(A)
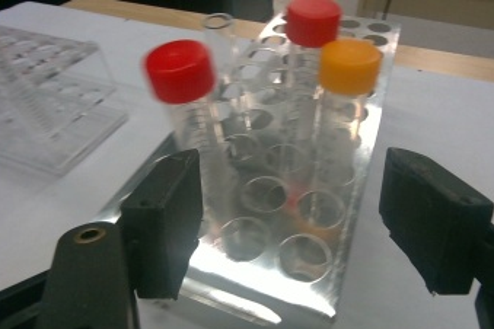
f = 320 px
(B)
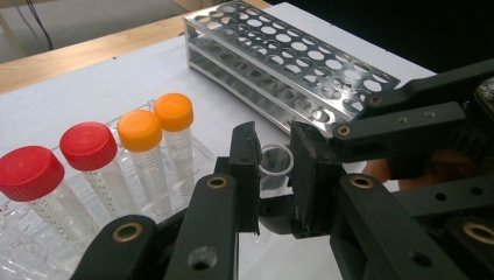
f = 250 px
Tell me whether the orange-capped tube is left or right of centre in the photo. Left.
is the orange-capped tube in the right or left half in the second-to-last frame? Right.
